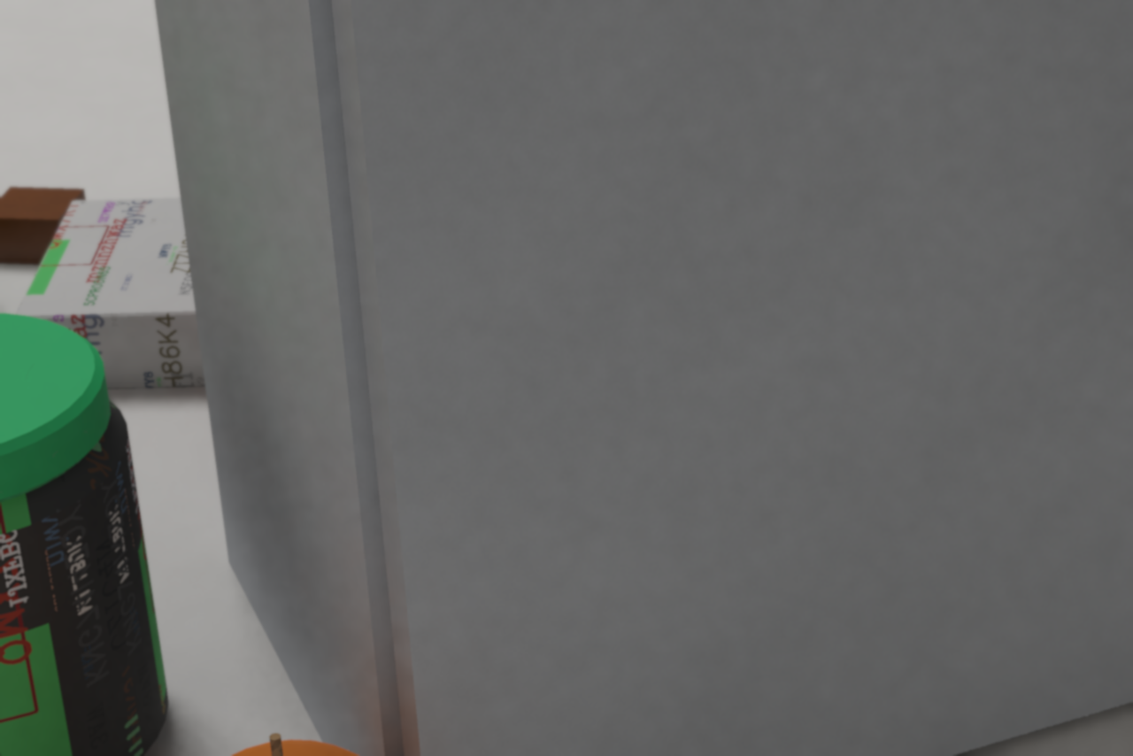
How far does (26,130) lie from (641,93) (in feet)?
1.87

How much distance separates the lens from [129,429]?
2.554ft

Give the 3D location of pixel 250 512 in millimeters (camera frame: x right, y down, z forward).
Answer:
(-85, 36, 654)

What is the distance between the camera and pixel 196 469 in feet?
2.47

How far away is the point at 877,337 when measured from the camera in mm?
541

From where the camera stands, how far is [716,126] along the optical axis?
0.50m

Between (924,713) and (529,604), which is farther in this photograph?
(924,713)

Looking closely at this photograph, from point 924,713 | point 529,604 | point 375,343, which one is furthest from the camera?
point 924,713

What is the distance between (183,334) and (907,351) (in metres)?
0.32

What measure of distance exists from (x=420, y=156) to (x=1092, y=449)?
0.636 ft

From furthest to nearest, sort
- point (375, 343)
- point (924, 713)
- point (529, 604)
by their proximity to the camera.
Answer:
1. point (924, 713)
2. point (529, 604)
3. point (375, 343)

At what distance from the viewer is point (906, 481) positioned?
0.56m

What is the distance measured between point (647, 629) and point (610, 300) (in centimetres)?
8.5

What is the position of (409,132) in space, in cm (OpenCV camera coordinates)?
(-3.1, -4.8, 47.6)

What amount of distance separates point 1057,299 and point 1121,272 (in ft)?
0.06

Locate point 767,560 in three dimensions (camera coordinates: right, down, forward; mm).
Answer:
(46, 42, 557)

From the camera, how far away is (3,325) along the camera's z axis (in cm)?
61.0

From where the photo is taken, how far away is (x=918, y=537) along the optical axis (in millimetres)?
571

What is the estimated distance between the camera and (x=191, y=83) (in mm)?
601

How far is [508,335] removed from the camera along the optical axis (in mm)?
505

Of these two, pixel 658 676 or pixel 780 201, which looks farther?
pixel 658 676

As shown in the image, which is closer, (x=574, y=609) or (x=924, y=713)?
(x=574, y=609)

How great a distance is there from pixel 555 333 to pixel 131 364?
32.1cm
